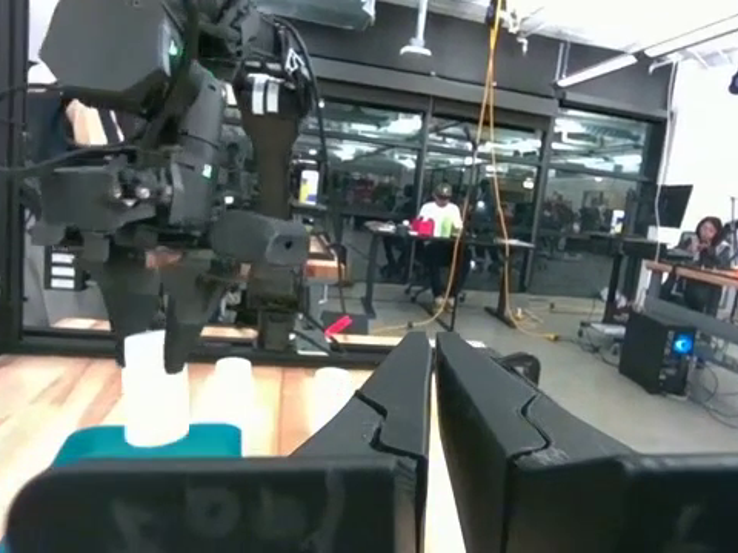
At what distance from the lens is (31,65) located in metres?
0.649

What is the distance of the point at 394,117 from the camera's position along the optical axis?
446.2 cm

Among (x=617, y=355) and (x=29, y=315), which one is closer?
(x=29, y=315)

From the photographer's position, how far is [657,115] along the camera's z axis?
4.624m

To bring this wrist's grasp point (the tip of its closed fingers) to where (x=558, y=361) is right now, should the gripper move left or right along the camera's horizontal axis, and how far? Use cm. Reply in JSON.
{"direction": "right", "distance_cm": 130.2}

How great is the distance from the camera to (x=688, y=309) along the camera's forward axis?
306.2 centimetres

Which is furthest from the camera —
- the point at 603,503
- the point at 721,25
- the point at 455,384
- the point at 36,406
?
the point at 721,25

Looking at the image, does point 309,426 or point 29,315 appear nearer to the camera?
point 309,426

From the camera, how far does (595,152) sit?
4.713 m

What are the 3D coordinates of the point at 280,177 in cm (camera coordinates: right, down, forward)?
(-11.2, -12.7, 64.3)

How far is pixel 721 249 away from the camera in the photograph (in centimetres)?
312.5

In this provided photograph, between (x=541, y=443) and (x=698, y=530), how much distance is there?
0.086 ft

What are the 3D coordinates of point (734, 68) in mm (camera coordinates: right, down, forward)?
(3216, -1834, 4156)

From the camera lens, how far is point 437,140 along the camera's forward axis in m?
4.506

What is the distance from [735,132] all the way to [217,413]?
199.90 inches

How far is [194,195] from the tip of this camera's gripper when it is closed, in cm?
27.1

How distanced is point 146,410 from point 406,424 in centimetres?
32.4

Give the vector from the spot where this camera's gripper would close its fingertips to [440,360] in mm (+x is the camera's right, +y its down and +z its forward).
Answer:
(-3, -2, -17)

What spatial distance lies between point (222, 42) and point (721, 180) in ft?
16.100

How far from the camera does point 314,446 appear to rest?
62 millimetres

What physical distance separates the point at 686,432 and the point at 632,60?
3253 mm

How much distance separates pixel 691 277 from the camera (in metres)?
2.970

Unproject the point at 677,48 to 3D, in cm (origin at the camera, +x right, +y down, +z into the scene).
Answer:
(241.1, -178.5, 371.8)

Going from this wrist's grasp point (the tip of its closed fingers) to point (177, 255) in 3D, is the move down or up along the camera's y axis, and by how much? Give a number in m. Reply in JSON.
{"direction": "up", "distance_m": 0.031}

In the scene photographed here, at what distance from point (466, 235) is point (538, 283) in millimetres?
1408

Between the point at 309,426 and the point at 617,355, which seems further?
the point at 617,355

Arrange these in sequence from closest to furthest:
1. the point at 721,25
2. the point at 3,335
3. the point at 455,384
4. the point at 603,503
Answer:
the point at 603,503 < the point at 455,384 < the point at 3,335 < the point at 721,25
